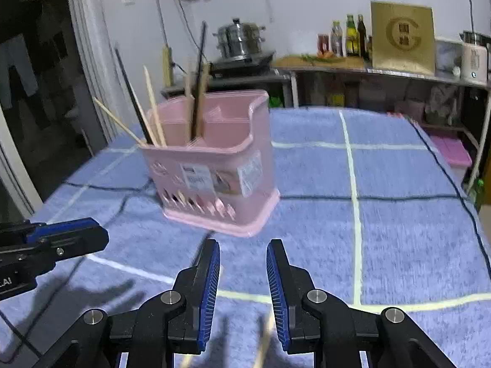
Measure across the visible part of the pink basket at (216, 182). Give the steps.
Real span ≈ 15.3 cm
Edges: (150, 173), (272, 160)
Span in the image = √((272 − 150)² + (173 − 160)²) = 123 px
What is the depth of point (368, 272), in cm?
21.5
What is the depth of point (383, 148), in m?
0.403
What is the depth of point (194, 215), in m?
0.322
